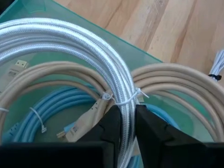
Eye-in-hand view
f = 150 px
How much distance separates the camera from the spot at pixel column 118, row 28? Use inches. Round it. 9 in
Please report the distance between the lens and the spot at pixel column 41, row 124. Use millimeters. 174 mm
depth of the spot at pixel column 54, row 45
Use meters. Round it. 0.10 m
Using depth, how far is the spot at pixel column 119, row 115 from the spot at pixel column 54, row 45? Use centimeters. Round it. 6 cm
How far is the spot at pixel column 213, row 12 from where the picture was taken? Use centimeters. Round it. 28 cm
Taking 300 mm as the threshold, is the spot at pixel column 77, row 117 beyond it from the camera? no
